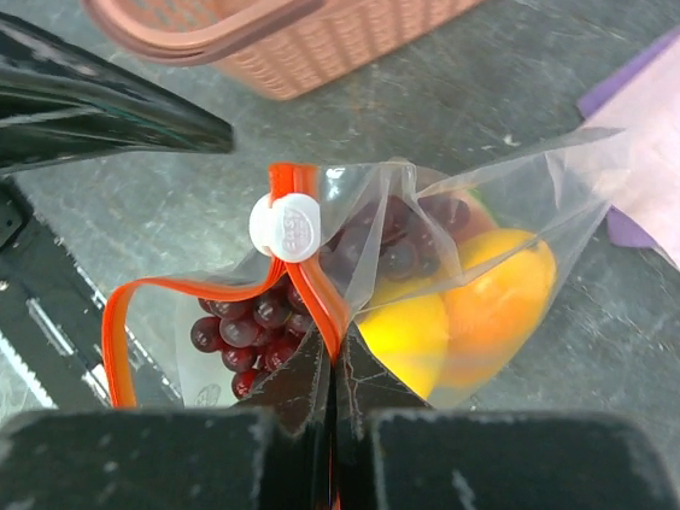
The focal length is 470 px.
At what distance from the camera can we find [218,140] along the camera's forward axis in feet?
0.419

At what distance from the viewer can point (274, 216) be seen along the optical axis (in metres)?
0.104

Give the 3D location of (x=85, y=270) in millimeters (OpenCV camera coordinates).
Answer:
(-250, 16, 459)

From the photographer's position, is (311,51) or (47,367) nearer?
(311,51)

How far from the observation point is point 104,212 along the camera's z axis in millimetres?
454

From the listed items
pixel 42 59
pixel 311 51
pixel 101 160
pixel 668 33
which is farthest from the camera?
pixel 101 160

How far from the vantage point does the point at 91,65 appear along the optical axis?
10.3 centimetres

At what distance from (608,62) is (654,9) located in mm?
49

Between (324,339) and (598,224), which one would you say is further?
(598,224)

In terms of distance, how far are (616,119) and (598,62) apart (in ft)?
0.159

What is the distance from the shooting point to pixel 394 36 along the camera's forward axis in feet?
1.172

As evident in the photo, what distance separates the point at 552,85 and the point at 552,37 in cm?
3.7

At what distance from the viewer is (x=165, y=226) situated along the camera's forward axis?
44.1cm

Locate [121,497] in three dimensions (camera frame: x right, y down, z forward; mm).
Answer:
(-14, 16, 30)

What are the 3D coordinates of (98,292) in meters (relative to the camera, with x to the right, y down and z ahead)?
(-0.236, 0.037, 0.456)

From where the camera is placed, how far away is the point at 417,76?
15.52 inches

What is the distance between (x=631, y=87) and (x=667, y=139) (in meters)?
0.048

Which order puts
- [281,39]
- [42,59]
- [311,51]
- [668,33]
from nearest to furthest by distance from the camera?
[42,59] → [281,39] → [311,51] → [668,33]

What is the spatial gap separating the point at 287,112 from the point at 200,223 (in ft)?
0.419

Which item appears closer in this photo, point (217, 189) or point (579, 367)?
point (579, 367)

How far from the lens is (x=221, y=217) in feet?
1.411

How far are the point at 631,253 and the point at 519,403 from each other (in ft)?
0.484

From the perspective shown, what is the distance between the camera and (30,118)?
0.114 m
